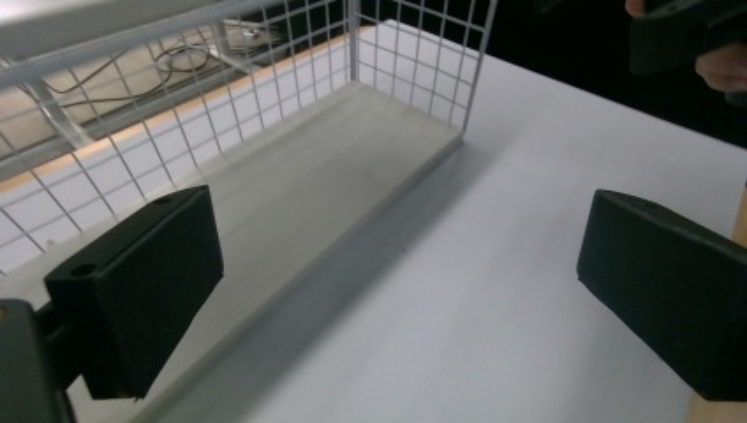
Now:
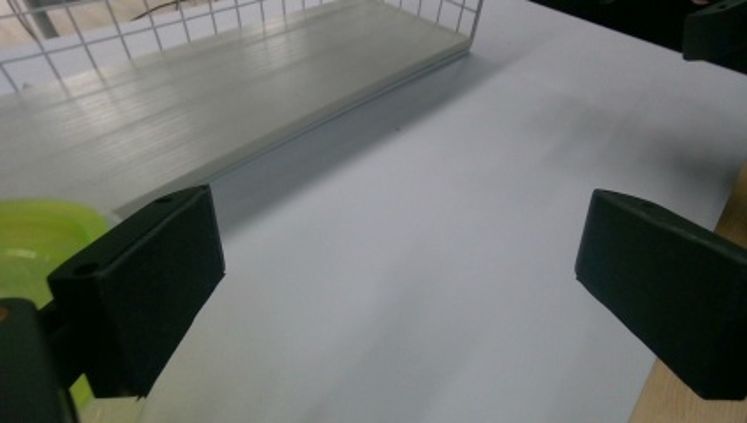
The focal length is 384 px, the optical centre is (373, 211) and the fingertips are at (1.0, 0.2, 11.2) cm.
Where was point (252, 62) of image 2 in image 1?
[260, 187]
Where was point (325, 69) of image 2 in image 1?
[331, 189]
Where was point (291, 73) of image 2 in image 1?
[298, 198]
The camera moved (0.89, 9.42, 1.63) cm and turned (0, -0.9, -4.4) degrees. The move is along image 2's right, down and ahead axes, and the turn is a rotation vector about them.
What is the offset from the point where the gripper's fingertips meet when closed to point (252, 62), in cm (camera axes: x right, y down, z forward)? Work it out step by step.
In image 1: (260, 187)
Lens distortion: small
Without the rotation = (260, 187) rotated by (0, 0.9, 4.4) degrees = (269, 179)
Parallax in y = 179 - 62 = 117 px
Pixels from centre = 179 - 211 = -32 px
Depth = (focal length * move down - pixels from centre * move ahead) / parallax = (384 * 9.42 - (-32) * 1.63) / 117 = (3617.28 - (-52.16)) / 117 = 3669.44 / 117 = 31.4 cm
Right of the camera ≈ -10.0 cm
Down from the camera ≈ -12.3 cm
Offset = (right, down, depth) - fingertips = (-10.0, -12.3, 31.4) - (1.0, 0.2, 11.2) = (-11.0, -12.5, 20.2) cm
If I closed now, would that point be between the fingertips? no
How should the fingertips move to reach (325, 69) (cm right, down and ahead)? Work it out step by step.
In image 1: (331, 189)
Lens distortion: small
Without the rotation = (331, 189) rotated by (0, 0.9, 4.4) degrees = (339, 186)
Parallax in y = 186 - 69 = 117 px
Pixels from centre = 186 - 211 = -25 px
Depth = (focal length * move down - pixels from centre * move ahead) / parallax = (384 * 9.42 - (-25) * 1.63) / 117 = (3617.28 - (-40.75)) / 117 = 3658.03 / 117 = 31.3 cm
Right of the camera ≈ -4.0 cm
Down from the camera ≈ -11.7 cm
Offset = (right, down, depth) - fingertips = (-4.0, -11.7, 31.3) - (1.0, 0.2, 11.2) = (-5.0, -11.9, 20.1) cm
If I closed now, would that point be between the fingertips? no
